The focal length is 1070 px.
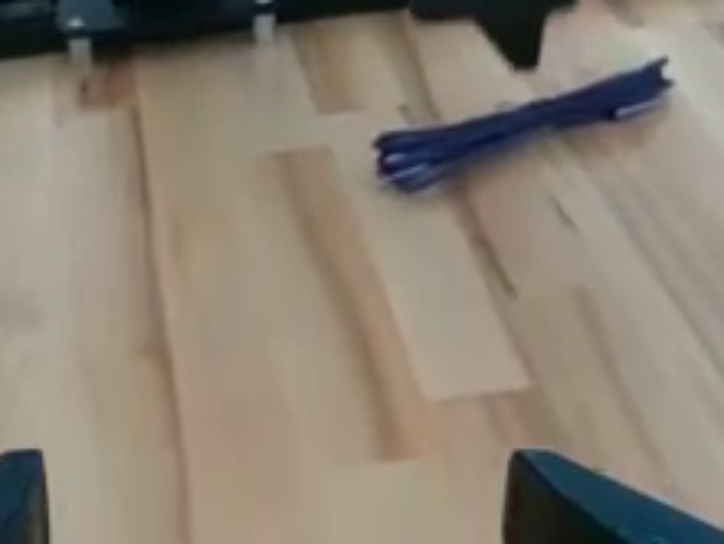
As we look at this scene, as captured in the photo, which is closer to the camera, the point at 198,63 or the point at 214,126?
the point at 214,126

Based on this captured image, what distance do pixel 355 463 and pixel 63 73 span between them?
0.322 metres

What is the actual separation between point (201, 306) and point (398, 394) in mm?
94

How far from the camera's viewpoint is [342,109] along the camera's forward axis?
0.561 m

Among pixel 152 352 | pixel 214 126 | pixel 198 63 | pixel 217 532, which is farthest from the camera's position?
pixel 198 63

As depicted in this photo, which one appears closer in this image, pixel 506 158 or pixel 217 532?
pixel 217 532

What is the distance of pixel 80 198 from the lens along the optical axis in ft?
1.641

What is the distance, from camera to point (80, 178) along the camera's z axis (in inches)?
20.16

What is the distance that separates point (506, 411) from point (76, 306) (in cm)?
18.2

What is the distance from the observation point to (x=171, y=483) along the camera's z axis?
0.372 meters

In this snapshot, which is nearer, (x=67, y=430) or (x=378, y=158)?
(x=67, y=430)

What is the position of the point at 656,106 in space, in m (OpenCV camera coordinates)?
(0.146, -0.083, 0.565)

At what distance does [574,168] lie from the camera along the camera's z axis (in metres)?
0.525

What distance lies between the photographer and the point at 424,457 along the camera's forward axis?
387 mm

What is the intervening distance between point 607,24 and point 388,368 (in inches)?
11.96

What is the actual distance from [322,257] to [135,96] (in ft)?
0.562

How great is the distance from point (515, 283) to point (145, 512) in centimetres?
18.8

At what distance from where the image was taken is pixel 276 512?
36.5 centimetres

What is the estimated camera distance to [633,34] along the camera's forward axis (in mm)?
624

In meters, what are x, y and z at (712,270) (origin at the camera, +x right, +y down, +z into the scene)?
(0.144, 0.000, 0.470)

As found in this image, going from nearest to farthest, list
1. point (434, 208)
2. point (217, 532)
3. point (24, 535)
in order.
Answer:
point (24, 535) → point (217, 532) → point (434, 208)

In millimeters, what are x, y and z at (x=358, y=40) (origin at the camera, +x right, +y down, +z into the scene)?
(-4, -132, 618)

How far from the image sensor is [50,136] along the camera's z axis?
1.769 ft
